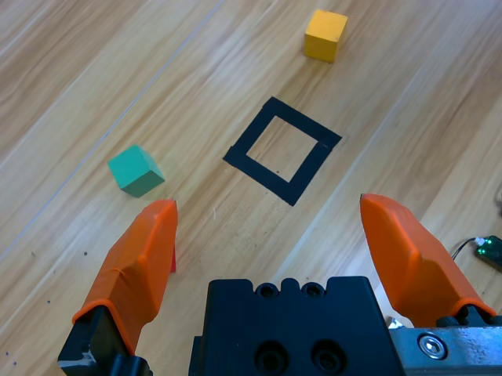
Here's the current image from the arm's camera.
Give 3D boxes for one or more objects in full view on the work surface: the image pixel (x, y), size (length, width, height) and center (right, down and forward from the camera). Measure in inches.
green cube: [133, 170], [1.8, 1.7, 1.6], [-5.1, -0.7, 14.3] in
yellow cube: [324, 34], [1.8, 1.7, 1.5], [3.6, -7.2, 15.0] in

